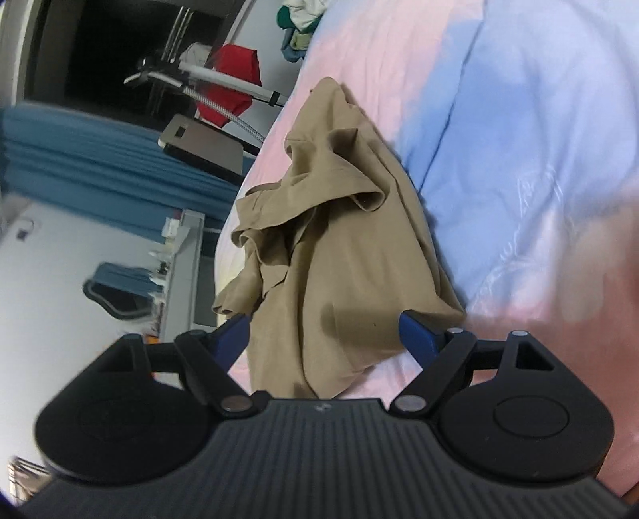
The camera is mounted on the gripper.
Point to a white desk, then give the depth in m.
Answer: (183, 264), 1.49m
